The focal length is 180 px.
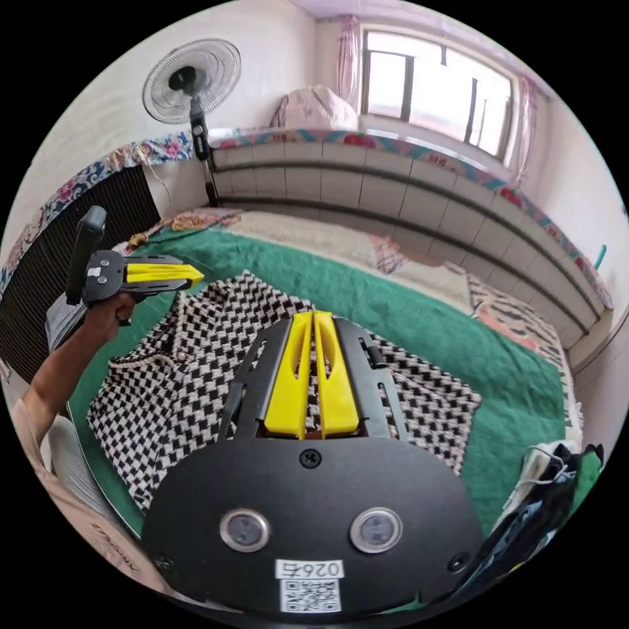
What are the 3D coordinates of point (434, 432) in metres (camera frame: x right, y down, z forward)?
(0.214, 0.206, 0.259)

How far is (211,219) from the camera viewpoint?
0.79 meters

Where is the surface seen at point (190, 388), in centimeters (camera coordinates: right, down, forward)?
(-24.6, 13.3, 29.5)

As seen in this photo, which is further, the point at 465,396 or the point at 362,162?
the point at 362,162

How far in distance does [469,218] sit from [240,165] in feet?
5.45

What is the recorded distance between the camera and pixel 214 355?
34.9 centimetres

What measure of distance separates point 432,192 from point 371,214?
0.43 meters

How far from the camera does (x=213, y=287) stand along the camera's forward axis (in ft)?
1.39

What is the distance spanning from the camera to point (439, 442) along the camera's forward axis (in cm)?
24.8

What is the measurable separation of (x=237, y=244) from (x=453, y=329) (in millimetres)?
737

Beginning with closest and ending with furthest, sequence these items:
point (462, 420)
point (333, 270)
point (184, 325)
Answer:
point (462, 420) → point (184, 325) → point (333, 270)

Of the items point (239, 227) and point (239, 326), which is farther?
point (239, 227)

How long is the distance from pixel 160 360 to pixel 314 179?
128.9 centimetres

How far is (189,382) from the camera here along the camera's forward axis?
0.986 feet

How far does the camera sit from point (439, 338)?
39.1 cm

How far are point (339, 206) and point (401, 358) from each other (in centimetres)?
114.8

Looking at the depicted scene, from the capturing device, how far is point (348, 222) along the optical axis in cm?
120.0

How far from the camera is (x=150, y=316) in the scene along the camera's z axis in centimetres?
43.3

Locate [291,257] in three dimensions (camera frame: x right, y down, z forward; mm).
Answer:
(-79, -189, 547)

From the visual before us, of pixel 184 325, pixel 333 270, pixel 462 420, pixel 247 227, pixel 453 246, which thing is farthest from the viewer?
pixel 453 246

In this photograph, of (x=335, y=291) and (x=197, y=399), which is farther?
(x=335, y=291)

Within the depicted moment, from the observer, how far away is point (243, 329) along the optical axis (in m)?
0.38

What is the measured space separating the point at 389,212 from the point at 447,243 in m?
0.46
